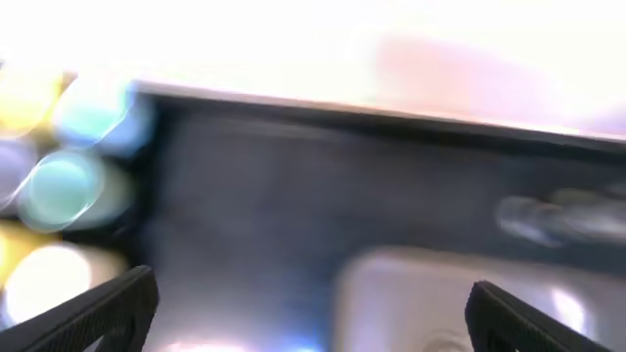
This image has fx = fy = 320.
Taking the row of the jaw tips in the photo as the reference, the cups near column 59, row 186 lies above it.
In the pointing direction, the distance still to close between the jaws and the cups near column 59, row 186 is 20.9 centimetres.
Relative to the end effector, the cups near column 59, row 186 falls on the left.
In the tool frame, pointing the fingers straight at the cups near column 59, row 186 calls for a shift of 26.4 centimetres left and 8.5 centimetres down.
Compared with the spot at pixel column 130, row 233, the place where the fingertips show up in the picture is lower.
